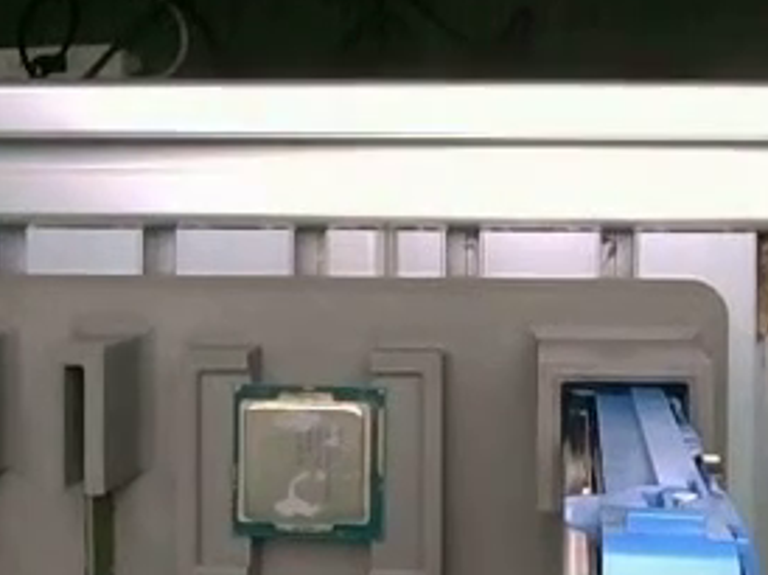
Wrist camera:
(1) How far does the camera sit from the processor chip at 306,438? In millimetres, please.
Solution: 269 millimetres
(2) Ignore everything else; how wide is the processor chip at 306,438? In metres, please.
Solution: 0.035 metres
